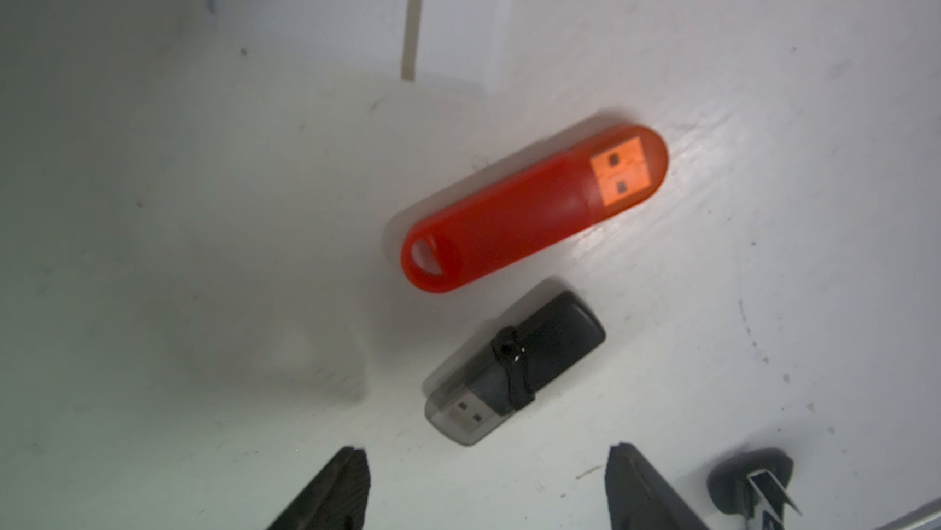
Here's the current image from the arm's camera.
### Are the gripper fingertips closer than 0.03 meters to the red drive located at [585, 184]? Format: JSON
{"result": false}

